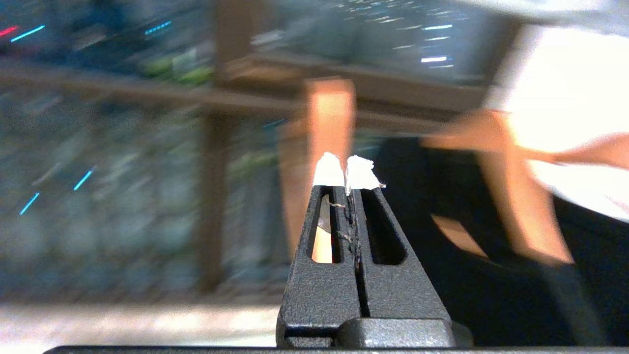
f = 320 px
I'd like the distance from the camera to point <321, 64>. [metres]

0.781 metres

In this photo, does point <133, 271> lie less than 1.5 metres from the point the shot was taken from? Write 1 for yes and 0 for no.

1

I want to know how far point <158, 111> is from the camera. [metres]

0.752 metres

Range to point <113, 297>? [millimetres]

1021 millimetres

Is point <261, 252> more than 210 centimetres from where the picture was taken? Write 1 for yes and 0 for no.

0

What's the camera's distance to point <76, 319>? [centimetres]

99.1 centimetres

